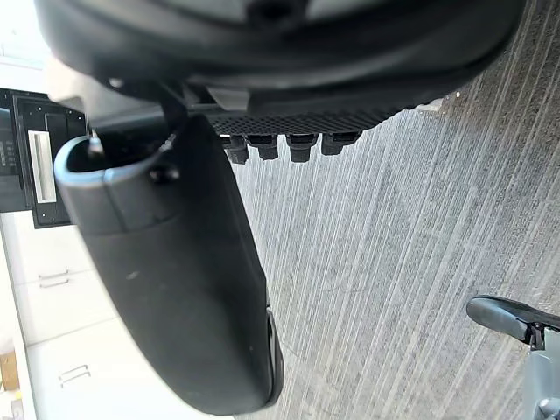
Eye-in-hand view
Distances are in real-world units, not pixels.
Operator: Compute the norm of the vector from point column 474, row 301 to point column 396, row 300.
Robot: roughly 17 cm
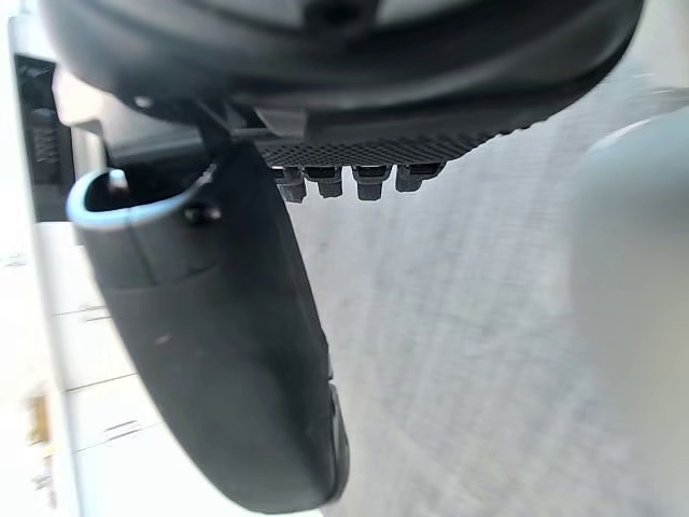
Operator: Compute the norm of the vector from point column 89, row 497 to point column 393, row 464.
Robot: roughly 110 cm
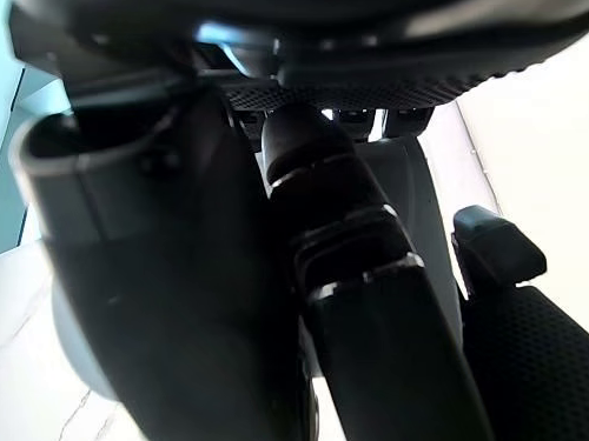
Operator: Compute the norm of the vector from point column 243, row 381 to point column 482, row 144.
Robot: roughly 70 cm
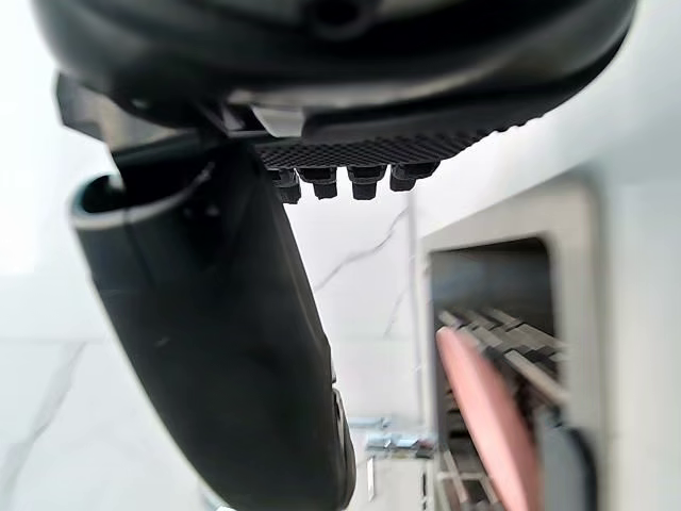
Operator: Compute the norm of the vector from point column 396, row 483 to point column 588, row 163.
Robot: roughly 67 cm
